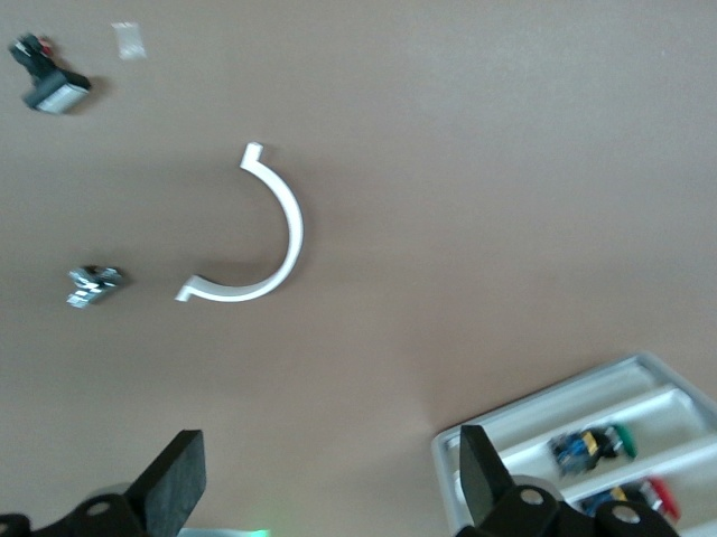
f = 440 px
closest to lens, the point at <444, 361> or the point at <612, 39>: point at <612, 39>
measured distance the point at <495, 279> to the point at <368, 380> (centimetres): 20.6
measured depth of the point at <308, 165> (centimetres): 45.9
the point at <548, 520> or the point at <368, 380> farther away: point at <368, 380>
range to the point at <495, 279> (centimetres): 50.6
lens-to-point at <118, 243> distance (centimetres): 49.1
